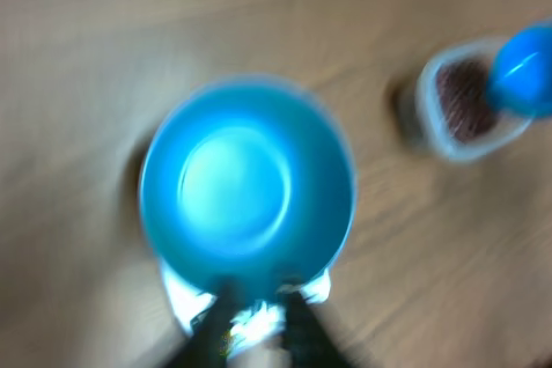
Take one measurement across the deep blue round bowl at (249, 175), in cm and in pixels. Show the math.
Actual size ~ 16.5 cm
Edges: (183, 104), (313, 278)
Apparent size = sqrt((313 - 183)**2 + (278 - 104)**2) = 217 px
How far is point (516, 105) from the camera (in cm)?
38.2
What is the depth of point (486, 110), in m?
0.444
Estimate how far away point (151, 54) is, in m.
0.354
